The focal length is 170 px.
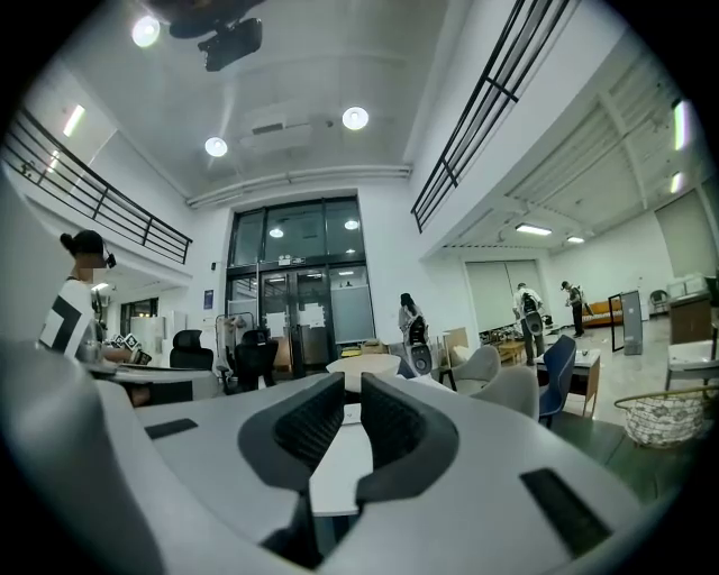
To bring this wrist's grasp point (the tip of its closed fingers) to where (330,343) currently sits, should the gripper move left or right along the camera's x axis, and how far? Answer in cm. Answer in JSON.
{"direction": "left", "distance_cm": 51.6}

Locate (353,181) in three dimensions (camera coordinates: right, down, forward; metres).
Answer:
(-0.065, -2.796, 3.941)

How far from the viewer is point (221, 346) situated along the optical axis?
2.938 m

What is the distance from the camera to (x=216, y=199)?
3453mm

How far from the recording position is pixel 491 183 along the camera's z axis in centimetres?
138.3

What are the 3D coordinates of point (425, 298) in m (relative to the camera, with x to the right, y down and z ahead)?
(1.432, 0.175, 3.357)

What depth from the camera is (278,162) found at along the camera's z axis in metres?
3.581

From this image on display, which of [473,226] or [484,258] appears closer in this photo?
[473,226]

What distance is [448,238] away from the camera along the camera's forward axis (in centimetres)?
263.7

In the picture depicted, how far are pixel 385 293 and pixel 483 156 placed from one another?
2709 mm

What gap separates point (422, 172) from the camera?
3096mm

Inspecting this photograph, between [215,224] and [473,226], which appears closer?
[473,226]

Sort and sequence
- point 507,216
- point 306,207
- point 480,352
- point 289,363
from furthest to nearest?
1. point 306,207
2. point 289,363
3. point 507,216
4. point 480,352

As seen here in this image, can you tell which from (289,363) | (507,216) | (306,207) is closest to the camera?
(507,216)

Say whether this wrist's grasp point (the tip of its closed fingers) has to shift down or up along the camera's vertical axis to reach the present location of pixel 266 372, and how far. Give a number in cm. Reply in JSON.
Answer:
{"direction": "down", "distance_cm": 83.0}

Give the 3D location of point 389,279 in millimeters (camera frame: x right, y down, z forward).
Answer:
(685, -219, 3437)

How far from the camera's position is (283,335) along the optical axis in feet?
11.348

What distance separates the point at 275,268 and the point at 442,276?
3.729 meters

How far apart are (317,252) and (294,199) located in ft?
5.512

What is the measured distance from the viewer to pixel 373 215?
373.7 cm

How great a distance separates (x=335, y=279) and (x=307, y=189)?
2459 mm

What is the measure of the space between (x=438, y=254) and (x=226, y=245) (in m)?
5.148

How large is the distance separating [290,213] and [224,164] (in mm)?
2386

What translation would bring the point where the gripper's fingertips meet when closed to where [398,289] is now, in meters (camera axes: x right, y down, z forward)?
(0.870, -0.064, 3.289)

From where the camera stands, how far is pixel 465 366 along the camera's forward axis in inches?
45.76

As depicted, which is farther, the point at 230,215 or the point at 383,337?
the point at 230,215

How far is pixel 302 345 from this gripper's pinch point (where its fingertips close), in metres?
3.694
